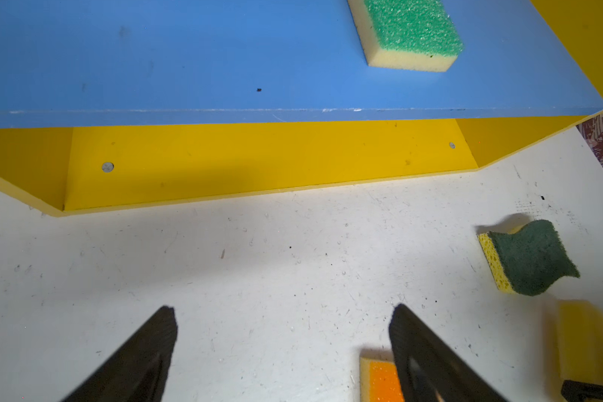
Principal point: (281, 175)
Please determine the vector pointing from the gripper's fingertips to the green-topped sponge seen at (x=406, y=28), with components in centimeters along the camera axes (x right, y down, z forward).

(8.5, -14.1, 7.7)

